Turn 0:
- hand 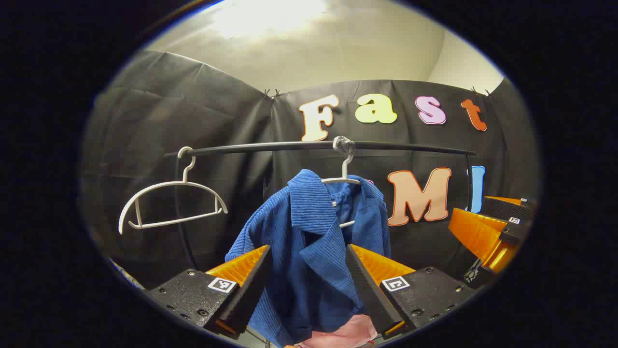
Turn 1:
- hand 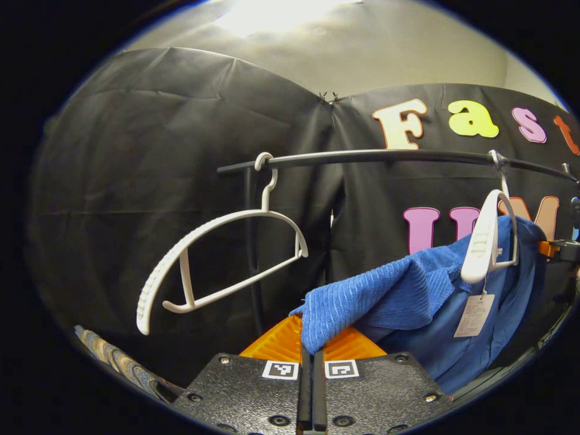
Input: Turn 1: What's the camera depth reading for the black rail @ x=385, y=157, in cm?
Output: 20.4 centimeters.
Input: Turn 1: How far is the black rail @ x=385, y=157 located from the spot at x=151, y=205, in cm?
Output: 46.1 centimeters.
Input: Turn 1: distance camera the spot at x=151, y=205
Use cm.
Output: 35.7 centimeters.
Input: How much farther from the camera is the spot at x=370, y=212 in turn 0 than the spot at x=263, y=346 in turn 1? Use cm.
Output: 17.2 centimeters.
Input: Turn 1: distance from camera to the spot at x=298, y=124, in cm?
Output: 77.0 centimeters.
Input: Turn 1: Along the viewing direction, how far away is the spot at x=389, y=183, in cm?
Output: 73.2 centimeters.
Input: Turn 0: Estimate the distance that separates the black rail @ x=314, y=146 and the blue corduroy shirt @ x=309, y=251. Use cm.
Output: 19.9 centimeters.
